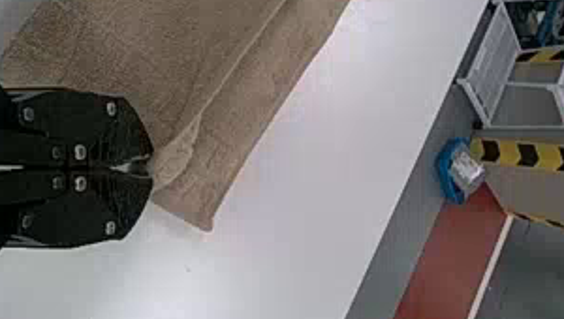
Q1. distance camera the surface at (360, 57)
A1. 42.3 cm.

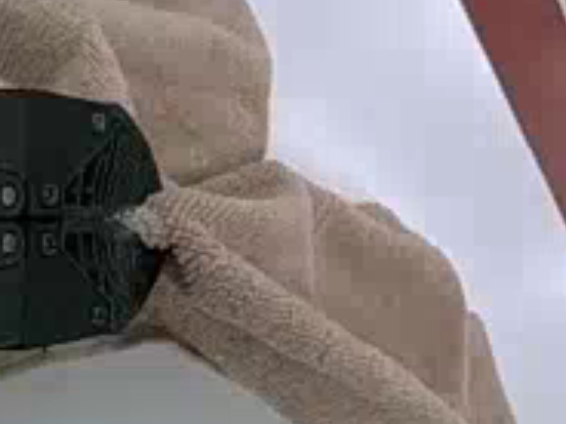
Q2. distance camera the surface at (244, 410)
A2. 34.3 cm.

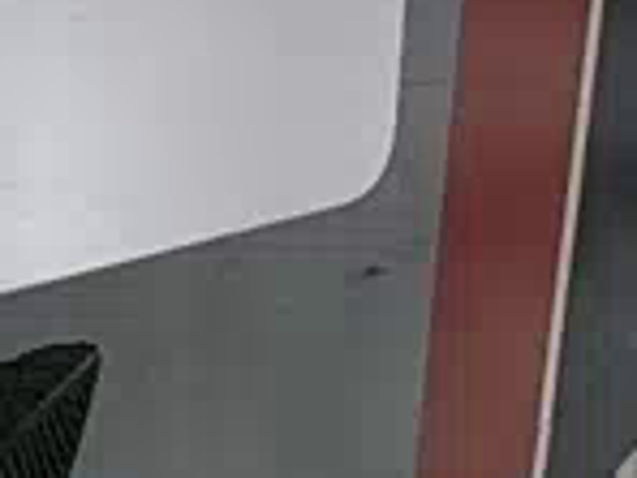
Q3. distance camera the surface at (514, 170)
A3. 257.5 cm.

